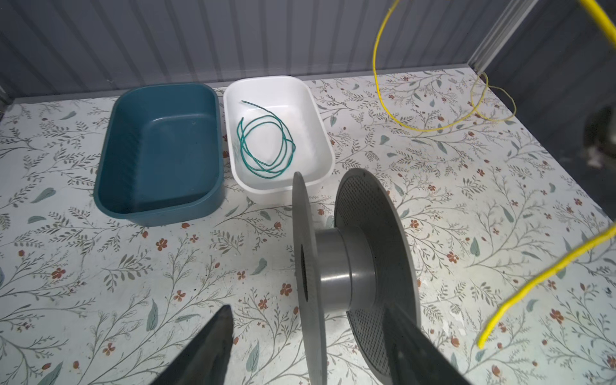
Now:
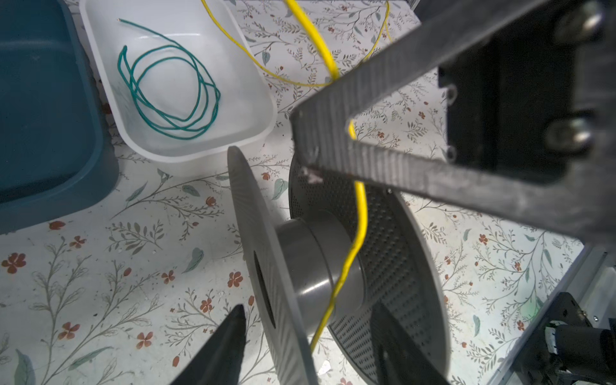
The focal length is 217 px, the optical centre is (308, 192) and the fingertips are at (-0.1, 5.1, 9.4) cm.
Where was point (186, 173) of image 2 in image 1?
[264, 202]
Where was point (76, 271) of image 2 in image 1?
[189, 257]
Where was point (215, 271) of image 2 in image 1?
[272, 279]
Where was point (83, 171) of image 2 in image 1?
[210, 192]
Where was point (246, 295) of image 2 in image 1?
[293, 305]
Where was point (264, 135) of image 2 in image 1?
[323, 179]
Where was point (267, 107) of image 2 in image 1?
[327, 158]
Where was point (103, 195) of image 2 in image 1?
[213, 210]
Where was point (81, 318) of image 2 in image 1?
[187, 289]
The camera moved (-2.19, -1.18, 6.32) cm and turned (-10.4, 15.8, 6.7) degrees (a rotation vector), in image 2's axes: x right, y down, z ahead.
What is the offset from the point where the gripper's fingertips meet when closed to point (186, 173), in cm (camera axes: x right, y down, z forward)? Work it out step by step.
Same point in image 1: (264, 202)
Lens distortion: small
With the camera's turn undone = (264, 202) rotated by (10.4, -15.8, -6.7) degrees = (195, 171)
Shift in x = 195 - 186 = 9 px, too small to triangulate
Depth by eye ~ 25.6 cm
Right of the camera ~ -14.5 cm
Down from the camera ~ -2.1 cm
From the fingertips = (right, down, depth) - fingertips = (-14.5, -2.1, 25.6) - (-0.1, 5.1, 9.4) = (-14.4, -7.2, 16.2) cm
If I closed now, would that point be between the fingertips? no
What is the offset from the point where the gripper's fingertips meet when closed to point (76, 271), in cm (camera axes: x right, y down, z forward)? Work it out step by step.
Same point in image 1: (189, 257)
Lens distortion: small
With the camera's turn undone = (189, 257) rotated by (10.4, -15.8, -6.7) degrees = (112, 244)
Shift in x = 112 - 76 = 36 px
Pixels from centre = 112 - 308 = -196 px
Depth = (focal length * move right - pixels from centre * move ahead) / shift = (217 * (-2.19) - (-196) * 6.32) / 36 = (-475.23 - (-1238.72)) / 36 = 763.49 / 36 = 21.2 cm
Right of the camera ~ -22.8 cm
Down from the camera ~ 7.2 cm
From the fingertips = (right, down, depth) - fingertips = (-22.8, 7.2, 21.2) - (-0.1, 5.1, 9.4) = (-22.7, 2.1, 11.8) cm
If I closed now, would that point be between the fingertips? no
